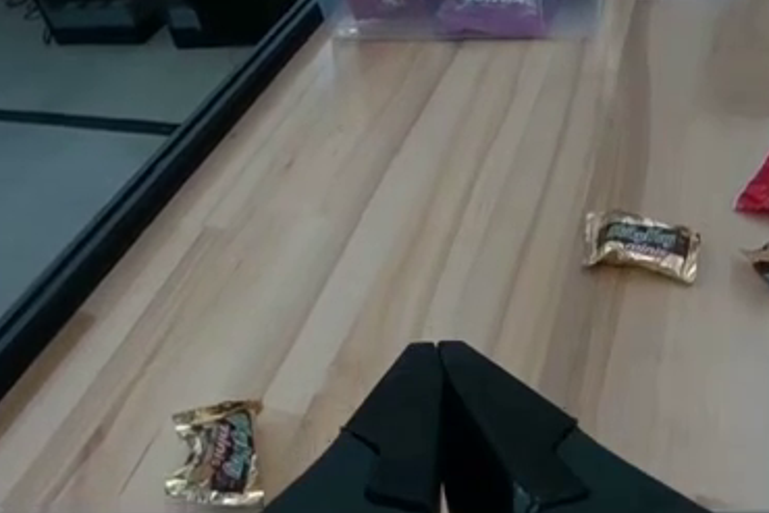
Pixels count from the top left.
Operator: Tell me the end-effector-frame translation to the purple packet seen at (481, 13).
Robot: Go 0.071m right, 0.055m up and 0.424m forward.
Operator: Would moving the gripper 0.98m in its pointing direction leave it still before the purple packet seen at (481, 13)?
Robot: Nope
